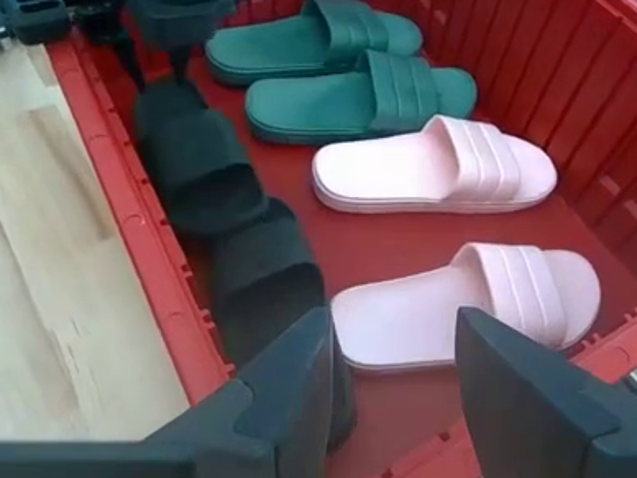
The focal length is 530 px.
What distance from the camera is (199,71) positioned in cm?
63.7

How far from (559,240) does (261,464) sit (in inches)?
21.76

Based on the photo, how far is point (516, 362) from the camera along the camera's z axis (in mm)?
79

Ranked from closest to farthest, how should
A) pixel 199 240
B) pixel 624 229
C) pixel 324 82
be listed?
1. pixel 199 240
2. pixel 624 229
3. pixel 324 82

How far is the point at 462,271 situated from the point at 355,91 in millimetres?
239

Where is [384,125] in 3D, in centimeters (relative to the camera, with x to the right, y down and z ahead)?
(7.0, -11.8, 55.4)

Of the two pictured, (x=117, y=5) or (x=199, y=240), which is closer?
(x=117, y=5)

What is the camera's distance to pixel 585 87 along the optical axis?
0.496m

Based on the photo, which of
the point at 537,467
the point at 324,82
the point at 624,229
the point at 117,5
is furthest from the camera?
the point at 324,82

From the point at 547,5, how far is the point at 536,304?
0.936ft

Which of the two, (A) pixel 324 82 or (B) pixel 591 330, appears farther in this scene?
(A) pixel 324 82

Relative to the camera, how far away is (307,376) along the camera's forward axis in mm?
76

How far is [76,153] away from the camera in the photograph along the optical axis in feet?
1.878

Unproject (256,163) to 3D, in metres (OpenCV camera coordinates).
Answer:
(-0.064, -0.080, 0.570)

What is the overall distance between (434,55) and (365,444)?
1.538 feet

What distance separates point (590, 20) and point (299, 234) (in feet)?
1.067

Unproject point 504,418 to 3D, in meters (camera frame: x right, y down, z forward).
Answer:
(0.029, 0.028, 0.081)

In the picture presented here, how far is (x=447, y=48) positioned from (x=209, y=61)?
281mm

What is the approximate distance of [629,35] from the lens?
0.440m

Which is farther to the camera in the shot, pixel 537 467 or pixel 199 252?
pixel 199 252

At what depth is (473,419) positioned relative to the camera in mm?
93

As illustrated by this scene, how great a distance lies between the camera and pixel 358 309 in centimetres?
46.5

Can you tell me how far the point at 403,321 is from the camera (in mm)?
464
